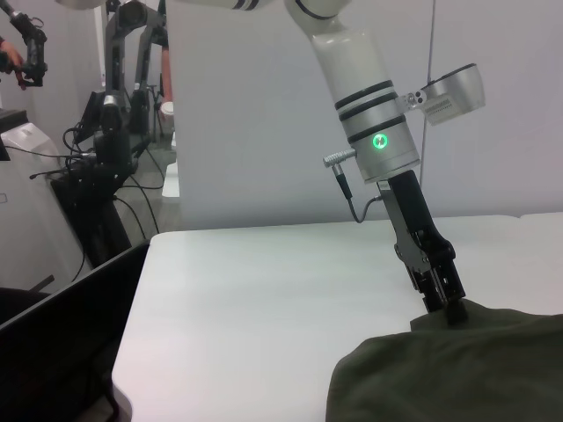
Q: Depth check: which is nearer the camera, the surface at column 246, row 51 or the surface at column 354, row 125? Answer in a sentence.
A: The closer one is the surface at column 354, row 125.
Q: Does the surface at column 344, row 377 or the surface at column 136, row 197 sit farther from the camera? Answer in a sentence.
A: The surface at column 136, row 197 is farther.
Q: Which of the two, the surface at column 262, row 32 or the surface at column 132, row 229, is further from the camera? Answer in a sentence.
A: That would be the surface at column 132, row 229.
Q: What is the depth value of the surface at column 483, row 394? [inches] Answer in a sentence.
A: It's about 16.9 inches away.
Q: Estimate the real-world distance between the surface at column 483, row 394 and the surface at column 262, row 32. [inches] Answer in a sentence.
A: I'd say 22.4 inches.
